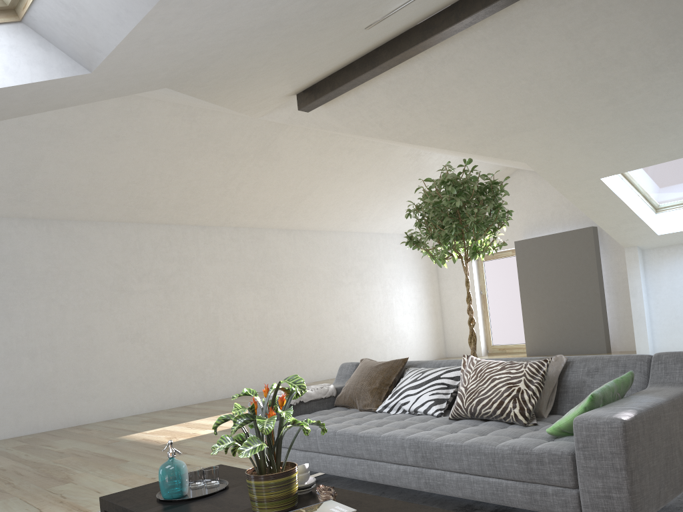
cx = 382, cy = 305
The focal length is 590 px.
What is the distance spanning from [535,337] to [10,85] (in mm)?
9794

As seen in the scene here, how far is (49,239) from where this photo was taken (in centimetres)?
785

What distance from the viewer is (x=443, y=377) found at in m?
3.49

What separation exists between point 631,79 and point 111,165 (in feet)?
19.7

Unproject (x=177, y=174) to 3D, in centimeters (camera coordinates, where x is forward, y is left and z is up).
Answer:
(797, 276, 176)

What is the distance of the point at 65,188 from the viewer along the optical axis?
741 cm

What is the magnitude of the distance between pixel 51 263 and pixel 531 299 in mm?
8043

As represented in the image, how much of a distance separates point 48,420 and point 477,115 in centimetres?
657

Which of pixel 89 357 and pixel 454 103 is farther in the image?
pixel 89 357

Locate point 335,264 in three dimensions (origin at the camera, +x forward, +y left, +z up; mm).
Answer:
(11273, 901, 777)

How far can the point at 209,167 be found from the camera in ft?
26.5

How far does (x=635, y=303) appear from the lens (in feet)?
30.3

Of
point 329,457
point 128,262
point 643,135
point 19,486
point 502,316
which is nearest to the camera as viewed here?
point 329,457

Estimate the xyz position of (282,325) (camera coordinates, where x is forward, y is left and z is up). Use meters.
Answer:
(10.31, 1.74, -0.35)

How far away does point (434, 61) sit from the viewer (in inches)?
235

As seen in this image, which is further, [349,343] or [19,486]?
[349,343]

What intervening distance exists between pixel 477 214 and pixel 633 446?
2.01m

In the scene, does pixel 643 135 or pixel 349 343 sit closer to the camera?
pixel 643 135

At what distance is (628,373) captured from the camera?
2.59 m

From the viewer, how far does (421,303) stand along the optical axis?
12.9 meters

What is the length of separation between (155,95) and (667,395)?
17.2 ft

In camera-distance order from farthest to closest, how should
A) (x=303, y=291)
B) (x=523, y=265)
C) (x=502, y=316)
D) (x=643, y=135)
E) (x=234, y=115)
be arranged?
(x=502, y=316)
(x=523, y=265)
(x=303, y=291)
(x=234, y=115)
(x=643, y=135)

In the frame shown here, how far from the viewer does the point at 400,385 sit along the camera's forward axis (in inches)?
143
